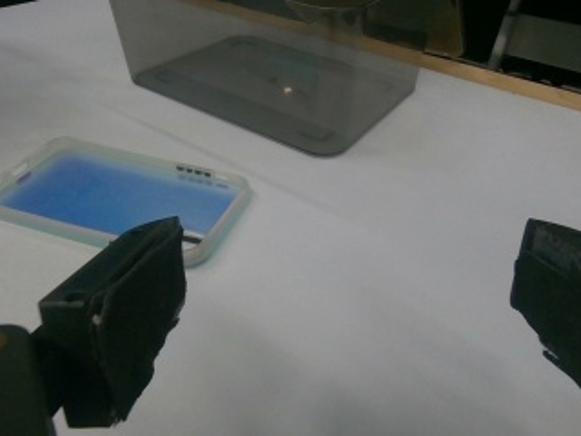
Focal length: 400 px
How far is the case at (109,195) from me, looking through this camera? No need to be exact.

25 cm

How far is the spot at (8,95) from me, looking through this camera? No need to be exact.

34 cm

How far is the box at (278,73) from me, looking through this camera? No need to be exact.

26 cm

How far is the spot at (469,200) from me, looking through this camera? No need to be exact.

25 cm

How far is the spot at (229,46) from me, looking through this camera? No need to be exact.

27 cm

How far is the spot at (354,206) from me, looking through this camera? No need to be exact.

24 cm

